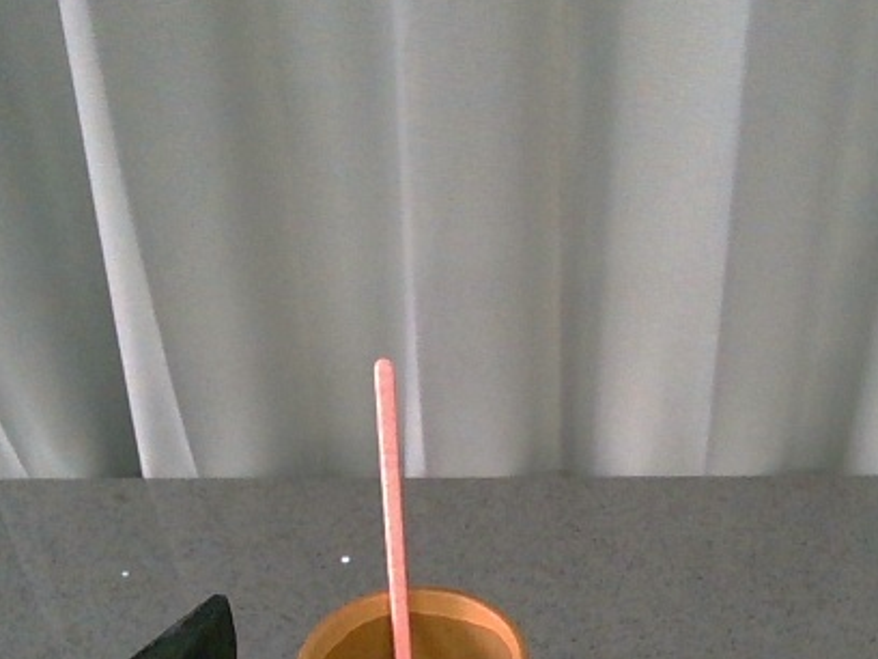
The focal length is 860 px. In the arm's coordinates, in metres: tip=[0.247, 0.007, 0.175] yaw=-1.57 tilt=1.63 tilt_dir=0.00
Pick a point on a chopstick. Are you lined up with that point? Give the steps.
Chopstick: pixel (394, 550)
Spot straight below the gripper: below the picture
Offset right in the picture: about -0.051 m
Offset up in the picture: about 0.191 m
Picture right, in the arm's axes = (cos(yaw), sin(yaw)) = (cos(-1.57), sin(-1.57)) = (0.001, -1.000)
Picture up, in the arm's axes = (-sin(yaw), cos(yaw)) = (1.000, 0.001)
Move = offset right * picture right + offset up * picture up = -0.051 * (0.001, -1.000) + 0.191 * (1.000, 0.001) = (0.191, 0.051) m
Target = tip + move = (0.247, 0.007) + (0.191, 0.051) = (0.438, 0.058) m
Distance to move = sqrt(0.191^2 + 0.051^2) = 0.198 m
Lined up (within 0.02 m)? 0.198 >= 0.02, so no
